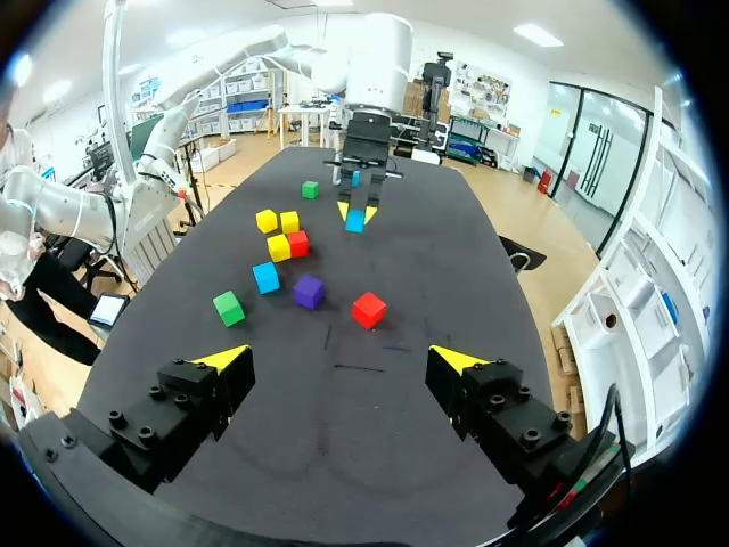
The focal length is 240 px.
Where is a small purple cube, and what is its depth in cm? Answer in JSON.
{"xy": [310, 290], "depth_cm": 30.5}
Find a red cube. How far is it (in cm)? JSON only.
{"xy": [368, 310], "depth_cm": 29.0}
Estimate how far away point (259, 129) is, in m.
3.954
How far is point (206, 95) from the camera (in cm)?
348.4
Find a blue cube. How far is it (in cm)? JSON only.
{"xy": [264, 272], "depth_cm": 32.1}
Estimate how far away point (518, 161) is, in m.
3.578
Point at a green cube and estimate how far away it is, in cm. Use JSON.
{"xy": [229, 308], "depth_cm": 27.0}
